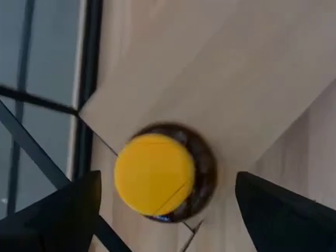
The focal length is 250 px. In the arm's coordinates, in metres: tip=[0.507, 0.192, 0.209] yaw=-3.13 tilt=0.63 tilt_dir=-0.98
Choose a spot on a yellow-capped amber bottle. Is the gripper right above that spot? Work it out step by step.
Yellow-capped amber bottle: pixel (161, 172)
Going straight down, the gripper lands at: (188, 184)
Gap right in the picture ≈ -0.014 m
Gap up in the picture ≈ 0.006 m
Picture right, in the arm's axes = (cos(yaw), sin(yaw)) = (cos(-3.13), sin(-3.13)) = (-1.000, -0.012)
Picture up, in the arm's axes = (-sin(yaw), cos(yaw)) = (0.012, -1.000)
Move = gap right * picture right + gap up * picture up = -0.014 * (-1.000, -0.012) + 0.006 * (0.012, -1.000) = (0.014, -0.006) m
New position = tip + move = (0.507, 0.192) + (0.014, -0.006) = (0.521, 0.186) m
Distance to move = sqrt(0.014^2 + (-0.006)^2) = 0.015 m
Lined up (within 0.02 m)? 0.015 < 0.02, so yes
